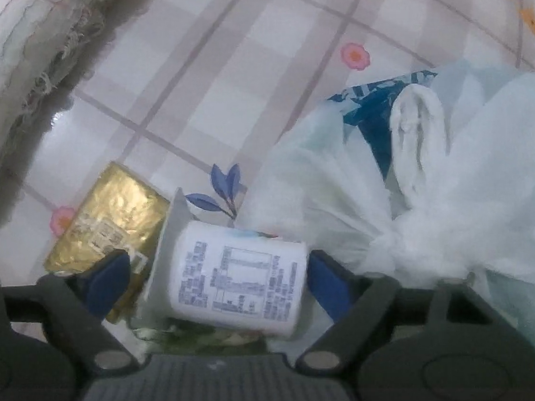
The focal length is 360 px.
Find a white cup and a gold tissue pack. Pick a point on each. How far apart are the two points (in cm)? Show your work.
White cup: at (235, 275), depth ≈ 13.7 cm
Gold tissue pack: at (112, 225), depth ≈ 18.7 cm
Offset across the image ≈ 6.6 cm
Depth offset = 18.7 − 13.7 = 5.0 cm
Straight-line distance = √(offset across the image² + depth offset²) = √(6.6² + 5.0²) = 8.3 cm
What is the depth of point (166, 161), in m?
0.222
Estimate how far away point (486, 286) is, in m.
0.091
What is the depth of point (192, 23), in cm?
24.2
